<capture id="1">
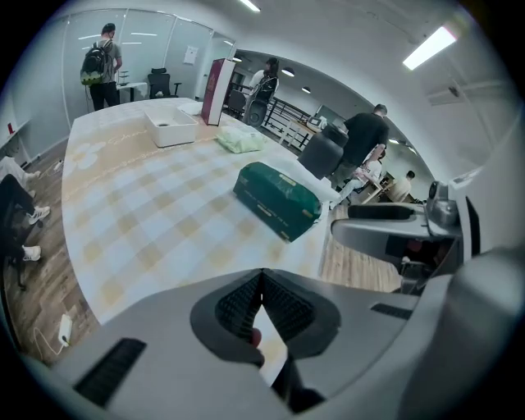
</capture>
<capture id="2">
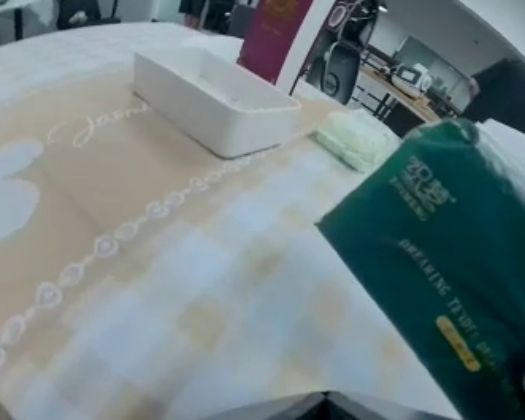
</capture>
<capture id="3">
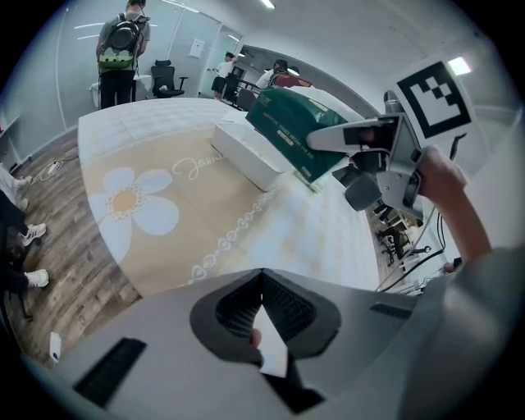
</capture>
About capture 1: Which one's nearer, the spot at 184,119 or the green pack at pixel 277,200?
green pack at pixel 277,200
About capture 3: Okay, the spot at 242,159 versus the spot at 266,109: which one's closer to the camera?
spot at 266,109
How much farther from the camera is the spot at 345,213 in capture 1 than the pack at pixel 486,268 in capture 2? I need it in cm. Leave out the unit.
220.3
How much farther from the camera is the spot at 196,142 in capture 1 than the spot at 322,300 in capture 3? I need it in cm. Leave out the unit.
28.4
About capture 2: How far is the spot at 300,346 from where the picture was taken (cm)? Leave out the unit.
15.7
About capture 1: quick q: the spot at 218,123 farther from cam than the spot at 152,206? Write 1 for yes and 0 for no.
1
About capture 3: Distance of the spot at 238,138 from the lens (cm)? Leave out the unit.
37.2
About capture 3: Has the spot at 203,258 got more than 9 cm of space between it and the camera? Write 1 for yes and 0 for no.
1
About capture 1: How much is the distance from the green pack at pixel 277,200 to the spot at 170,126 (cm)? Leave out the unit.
32.6
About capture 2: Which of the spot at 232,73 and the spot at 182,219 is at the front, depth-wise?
spot at 182,219
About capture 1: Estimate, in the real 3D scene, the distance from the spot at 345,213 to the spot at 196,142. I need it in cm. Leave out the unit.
274.5
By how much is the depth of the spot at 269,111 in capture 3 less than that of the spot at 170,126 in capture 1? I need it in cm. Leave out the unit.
7.4
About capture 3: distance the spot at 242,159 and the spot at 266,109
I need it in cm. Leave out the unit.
12.7
